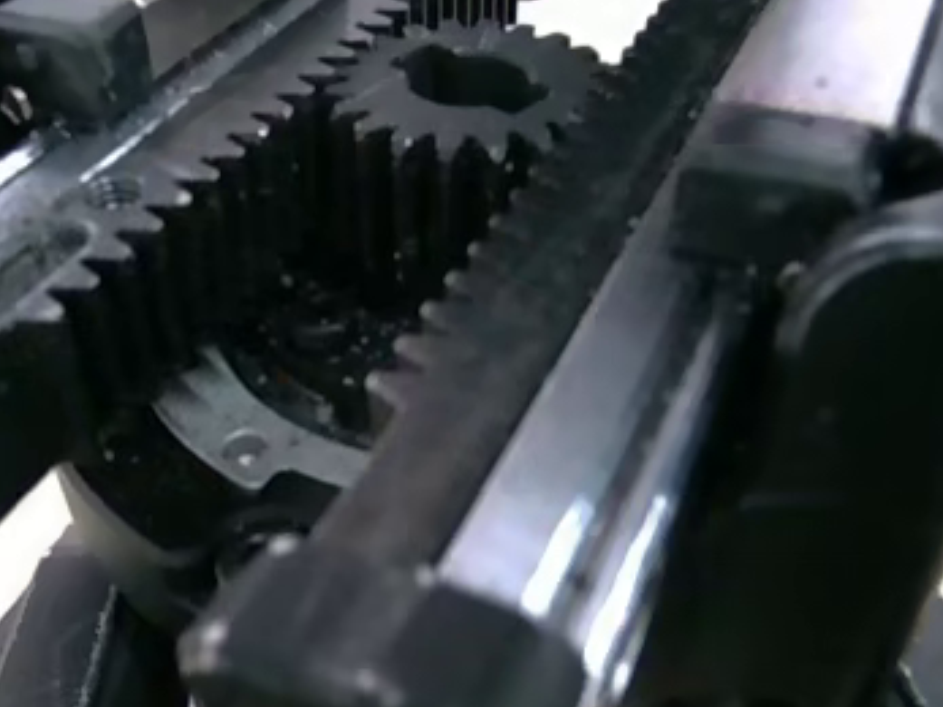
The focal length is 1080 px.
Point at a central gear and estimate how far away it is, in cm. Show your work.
Position in the image: (447, 115)
Endpoints: (326, 268), (508, 31)
Span in the image = √((508 − 326)² + (268 − 31)²) = 299 px
Physical span ≈ 2.0 cm
Distance = focal length × physical span ÷ span in the image = 1080 × 2.0 ÷ 299 = 7.2 cm
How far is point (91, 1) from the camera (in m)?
0.06
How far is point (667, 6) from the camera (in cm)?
7.3
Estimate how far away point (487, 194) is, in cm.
6.6
